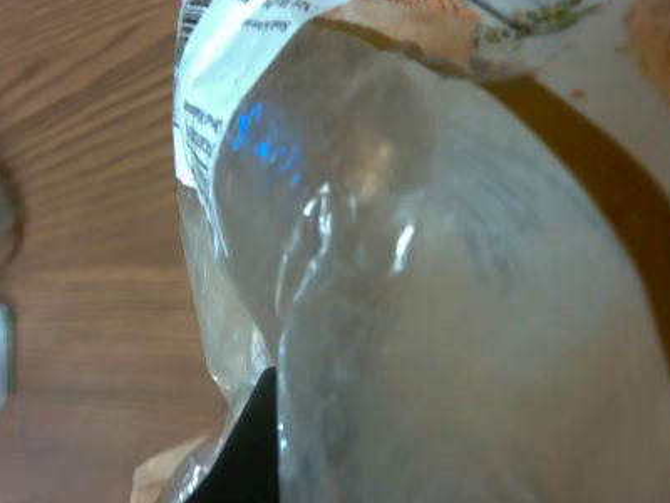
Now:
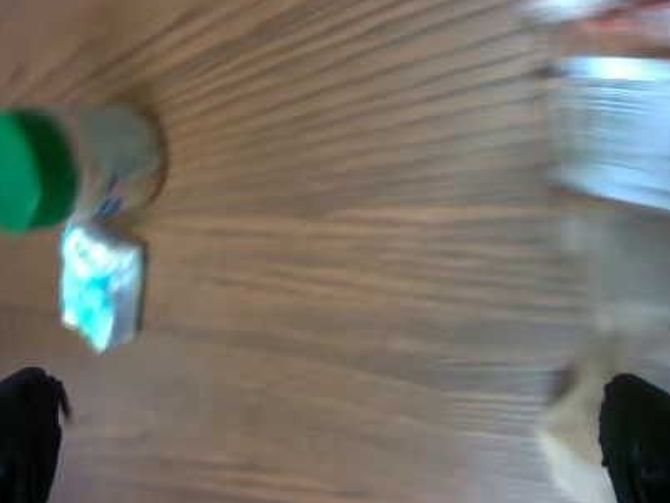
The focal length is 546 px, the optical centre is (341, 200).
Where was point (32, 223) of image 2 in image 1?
out of view
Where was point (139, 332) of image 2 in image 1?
[13, 395]
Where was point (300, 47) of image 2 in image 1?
[137, 99]
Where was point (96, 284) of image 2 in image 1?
out of view
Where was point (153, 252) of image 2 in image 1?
[20, 310]
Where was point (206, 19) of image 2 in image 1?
[47, 74]
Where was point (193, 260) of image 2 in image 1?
[58, 316]
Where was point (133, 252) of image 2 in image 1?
out of view
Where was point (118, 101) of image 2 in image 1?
out of view
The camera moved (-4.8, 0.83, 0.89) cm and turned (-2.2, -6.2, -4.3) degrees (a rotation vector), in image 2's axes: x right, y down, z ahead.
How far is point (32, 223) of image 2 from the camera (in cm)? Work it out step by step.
In image 1: out of view, so can't triangulate
Depth by eye ~ 28.0 cm
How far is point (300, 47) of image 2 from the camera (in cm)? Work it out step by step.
In image 1: (137, 99)
Lens distortion: small
With the camera's turn undone = (137, 99) rotated by (2.2, 6.2, 4.3) degrees = (209, 68)
Shift in x = 209 - 300 = -91 px
Pixels from centre = 209 - 341 = -132 px
Depth = (focal length * move right - pixels from centre * move ahead) / shift = (546 * (-4.8) - (-132) * 0.89) / (-91) = (-2620.8 - (-117.48)) / (-91) = -2503.32 / (-91) = 27.5 cm
